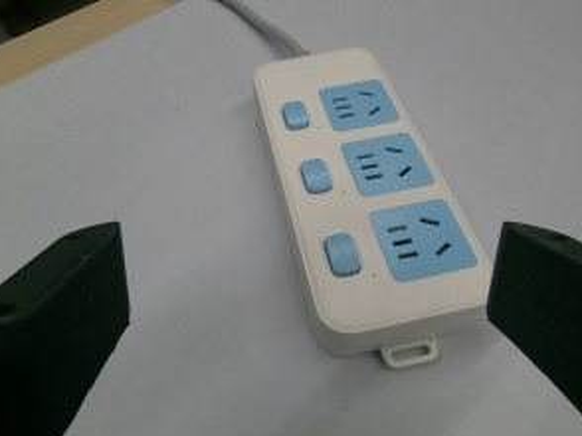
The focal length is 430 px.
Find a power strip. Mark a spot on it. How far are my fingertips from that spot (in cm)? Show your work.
Where the fingertips would meet: pixel (315, 245), depth ~ 11.2 cm
Power strip: pixel (392, 258), depth ~ 16.8 cm
Forward = object depth - fingertip depth = 16.8 - 11.2 = 5.6 cm
Right of the fingertips ~ 3.5 cm
Down from the fingertips ~ 0.6 cm
Distance = sqrt(forward**2 + right**2 + down**2) = sqrt(5.6**2 + 3.5**2 + 0.6**2) = 6.6 cm
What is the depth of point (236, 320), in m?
0.190
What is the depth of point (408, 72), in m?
0.273
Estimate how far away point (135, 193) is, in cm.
23.4
